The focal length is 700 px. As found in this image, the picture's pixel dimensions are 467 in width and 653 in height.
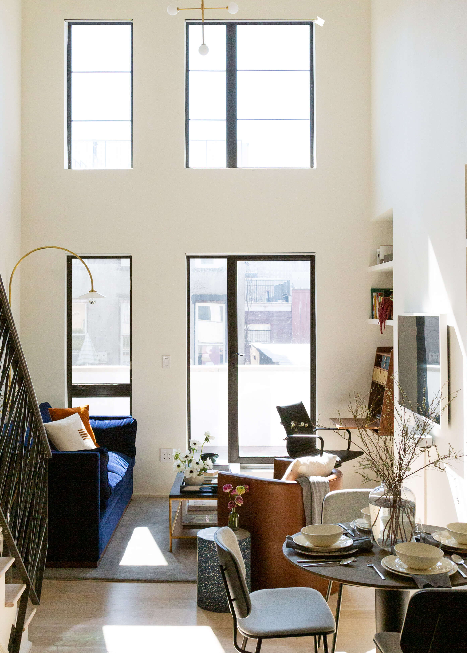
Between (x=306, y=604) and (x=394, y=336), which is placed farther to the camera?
(x=394, y=336)

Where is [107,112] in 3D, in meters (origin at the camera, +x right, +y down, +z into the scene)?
(-1.29, -2.21, 7.05)

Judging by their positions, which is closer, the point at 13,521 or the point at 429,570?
the point at 429,570

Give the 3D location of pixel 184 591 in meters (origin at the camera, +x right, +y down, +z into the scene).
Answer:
(-0.32, 1.71, 4.64)

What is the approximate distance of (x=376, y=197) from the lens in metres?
6.71

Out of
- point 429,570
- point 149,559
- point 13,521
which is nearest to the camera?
point 429,570

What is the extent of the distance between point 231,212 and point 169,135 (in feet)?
3.28

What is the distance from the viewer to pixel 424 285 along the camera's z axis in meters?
5.03

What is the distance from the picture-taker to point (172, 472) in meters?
7.06

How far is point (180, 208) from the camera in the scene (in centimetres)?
697

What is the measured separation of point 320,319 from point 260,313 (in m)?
0.62

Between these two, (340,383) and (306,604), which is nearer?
(306,604)

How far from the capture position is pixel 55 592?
457cm

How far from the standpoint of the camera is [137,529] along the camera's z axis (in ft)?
19.2

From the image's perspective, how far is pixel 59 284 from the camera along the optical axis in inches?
275

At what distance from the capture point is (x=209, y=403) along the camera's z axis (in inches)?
282

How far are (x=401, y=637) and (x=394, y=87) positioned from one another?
183 inches

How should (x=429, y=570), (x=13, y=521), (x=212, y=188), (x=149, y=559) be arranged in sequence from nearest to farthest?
(x=429, y=570) → (x=13, y=521) → (x=149, y=559) → (x=212, y=188)

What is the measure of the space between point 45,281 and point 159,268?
1150mm

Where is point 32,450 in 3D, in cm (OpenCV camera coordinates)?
(-110, 67, 384)

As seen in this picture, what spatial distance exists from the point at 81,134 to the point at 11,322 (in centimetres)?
422

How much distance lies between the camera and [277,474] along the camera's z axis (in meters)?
5.45

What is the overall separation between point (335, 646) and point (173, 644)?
0.88 meters
